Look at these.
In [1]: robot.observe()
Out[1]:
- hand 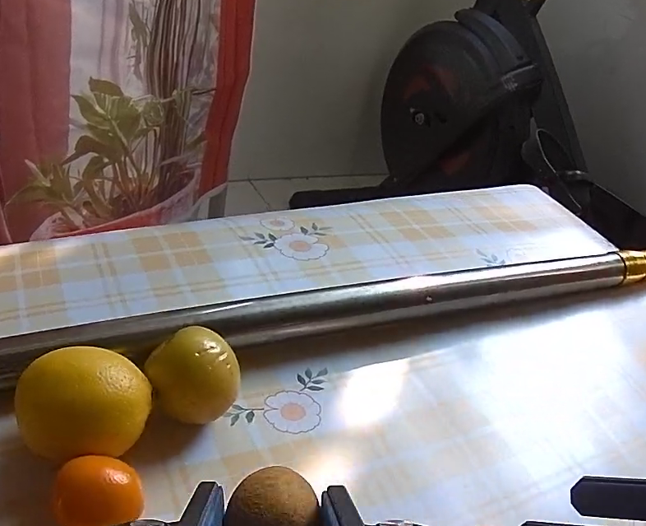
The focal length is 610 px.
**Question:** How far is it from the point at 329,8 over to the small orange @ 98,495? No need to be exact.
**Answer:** I'd say 1363 mm.

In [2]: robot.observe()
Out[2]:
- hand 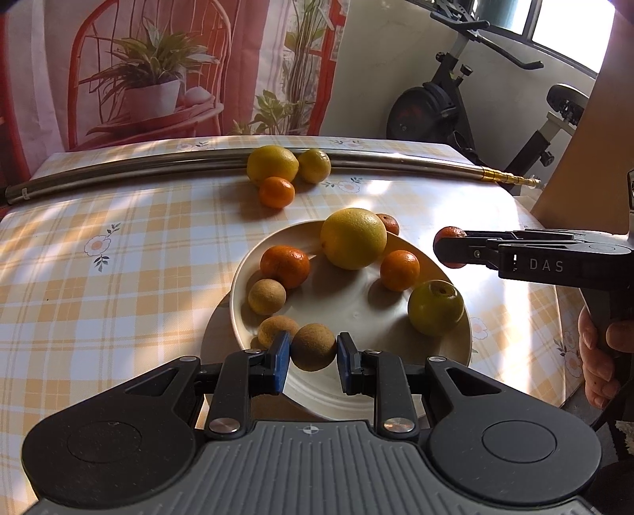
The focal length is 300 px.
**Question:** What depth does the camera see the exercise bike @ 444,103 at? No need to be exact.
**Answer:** Roughly 1040 mm from the viewpoint.

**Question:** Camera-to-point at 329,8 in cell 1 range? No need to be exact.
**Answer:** It's about 1385 mm away.

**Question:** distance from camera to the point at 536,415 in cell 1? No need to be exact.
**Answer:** The point at 536,415 in cell 1 sits about 350 mm away.

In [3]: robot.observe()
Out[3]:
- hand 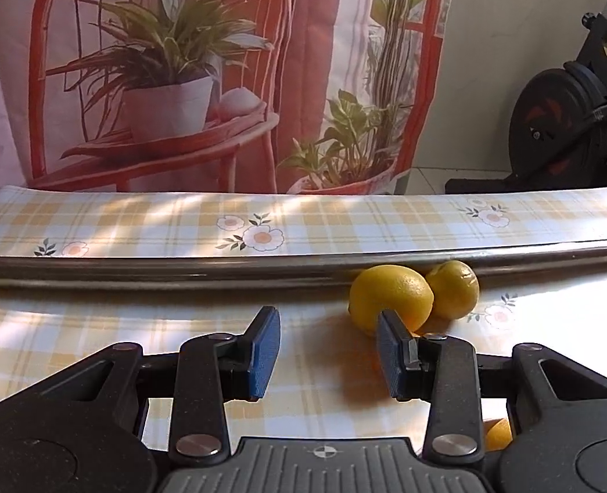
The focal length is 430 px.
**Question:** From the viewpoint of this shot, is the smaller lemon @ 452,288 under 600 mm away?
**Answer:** yes

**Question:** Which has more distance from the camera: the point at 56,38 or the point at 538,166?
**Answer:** The point at 538,166 is the more distant one.

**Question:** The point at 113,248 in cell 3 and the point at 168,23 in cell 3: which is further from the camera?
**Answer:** The point at 168,23 in cell 3 is farther.

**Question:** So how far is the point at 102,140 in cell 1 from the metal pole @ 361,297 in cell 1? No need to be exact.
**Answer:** About 572 mm, straight-line.

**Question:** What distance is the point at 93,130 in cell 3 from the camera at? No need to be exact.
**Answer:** 519 mm.

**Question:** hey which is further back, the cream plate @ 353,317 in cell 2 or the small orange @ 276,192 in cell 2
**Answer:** Farther: the small orange

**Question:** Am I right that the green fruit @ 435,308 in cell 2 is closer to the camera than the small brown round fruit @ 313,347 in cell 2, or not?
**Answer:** no

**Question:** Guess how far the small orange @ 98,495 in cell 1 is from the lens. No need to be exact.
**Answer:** About 220 mm from the camera.

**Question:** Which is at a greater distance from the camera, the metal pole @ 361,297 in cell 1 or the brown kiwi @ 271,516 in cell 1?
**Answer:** the metal pole

